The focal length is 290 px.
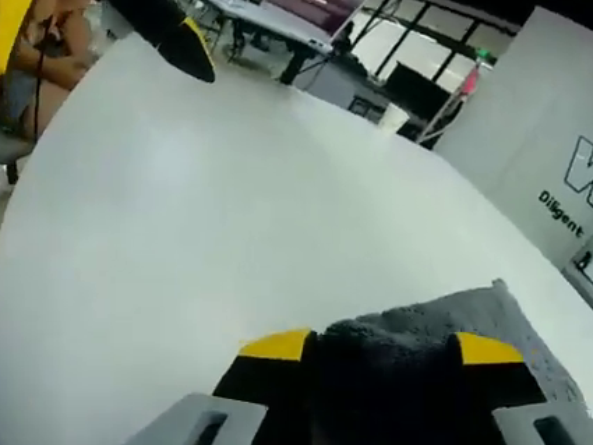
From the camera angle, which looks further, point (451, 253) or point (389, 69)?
point (389, 69)

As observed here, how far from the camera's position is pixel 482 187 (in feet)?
7.692

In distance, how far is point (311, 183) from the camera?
1.102 ft

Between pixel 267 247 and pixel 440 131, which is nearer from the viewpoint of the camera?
pixel 267 247

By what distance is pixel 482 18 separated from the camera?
261.3cm

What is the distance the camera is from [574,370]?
25.3 cm

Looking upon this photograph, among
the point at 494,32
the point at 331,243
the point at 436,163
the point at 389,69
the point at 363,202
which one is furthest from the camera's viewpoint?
the point at 389,69

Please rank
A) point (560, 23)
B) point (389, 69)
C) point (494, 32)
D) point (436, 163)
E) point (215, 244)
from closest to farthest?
point (215, 244) → point (436, 163) → point (560, 23) → point (494, 32) → point (389, 69)

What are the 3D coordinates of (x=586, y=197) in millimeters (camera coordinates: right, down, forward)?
(2374, -164, 1567)

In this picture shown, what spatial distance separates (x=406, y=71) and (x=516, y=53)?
155.2 centimetres

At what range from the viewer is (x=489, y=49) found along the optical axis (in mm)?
2693

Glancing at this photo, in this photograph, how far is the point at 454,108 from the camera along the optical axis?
2364 millimetres

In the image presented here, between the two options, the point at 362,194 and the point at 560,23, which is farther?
the point at 560,23

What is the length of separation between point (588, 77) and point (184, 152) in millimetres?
3128

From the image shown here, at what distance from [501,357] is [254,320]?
13.0 cm

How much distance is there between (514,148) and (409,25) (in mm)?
2978

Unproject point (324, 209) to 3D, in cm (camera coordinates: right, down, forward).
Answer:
(2.9, -1.3, 30.1)

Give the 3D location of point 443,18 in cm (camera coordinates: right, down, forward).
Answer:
(199.0, -304.3, 320.8)

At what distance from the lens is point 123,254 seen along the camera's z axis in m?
0.153

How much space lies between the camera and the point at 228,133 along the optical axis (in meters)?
0.329

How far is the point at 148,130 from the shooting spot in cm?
25.3

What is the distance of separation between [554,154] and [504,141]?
51.0 cm
